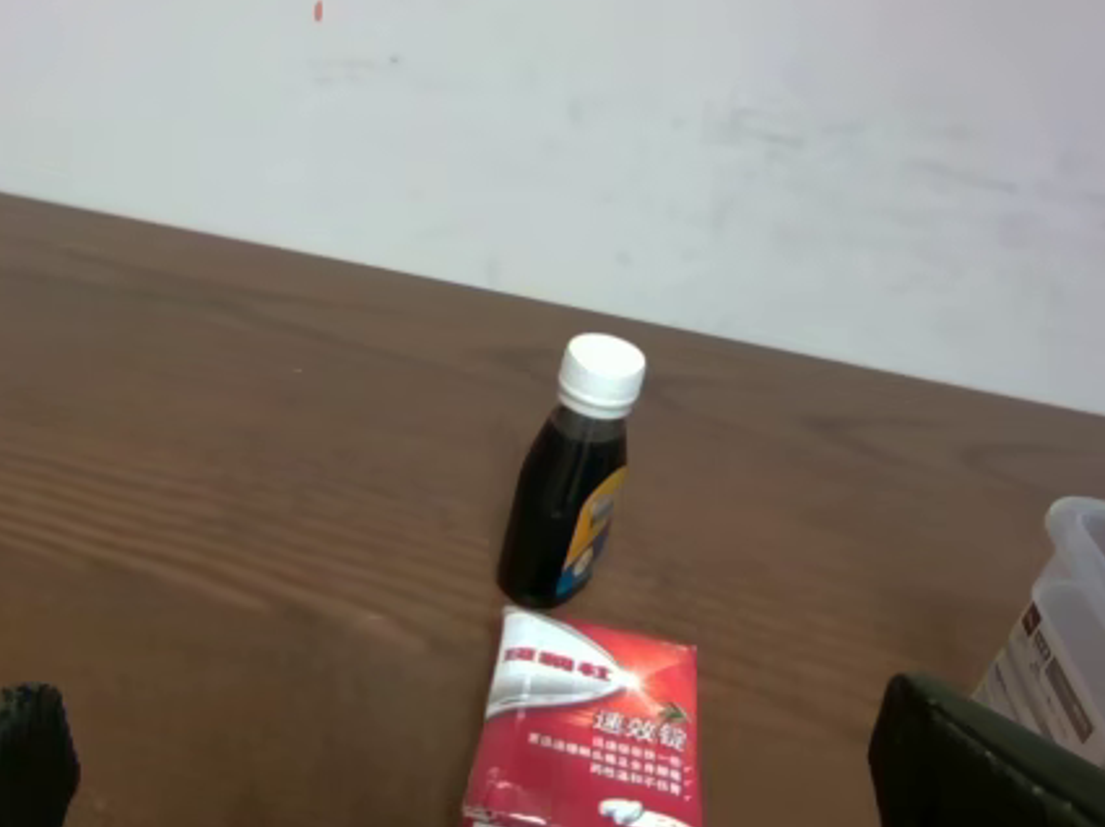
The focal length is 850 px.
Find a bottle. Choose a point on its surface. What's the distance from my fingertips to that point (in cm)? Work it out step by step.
Where the fingertips would meet: pixel (446, 722), depth ~ 9.5 cm
Bottle: pixel (570, 477), depth ~ 32.1 cm
Forward = object depth - fingertip depth = 32.1 - 9.5 = 22.6 cm
Right of the fingertips ~ 4.5 cm
Down from the fingertips ~ -1.4 cm
Total distance = sqrt(forward**2 + right**2 + down**2) = sqrt(22.6**2 + 4.5**2 + (-1.4)**2) = 23.1 cm
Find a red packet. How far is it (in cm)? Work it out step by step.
Position in the image: (583, 799)
Opposite edges: (481, 735), (697, 781)
Apparent size = sqrt((697 - 481)**2 + (781 - 735)**2) = 221 px
True size ~ 6.5 cm
Depth = focal length * true size / apparent size = 850 * 6.5 / 221 = 25.0 cm
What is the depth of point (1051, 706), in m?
0.278
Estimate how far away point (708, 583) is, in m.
0.379
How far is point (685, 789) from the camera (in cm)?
24.5
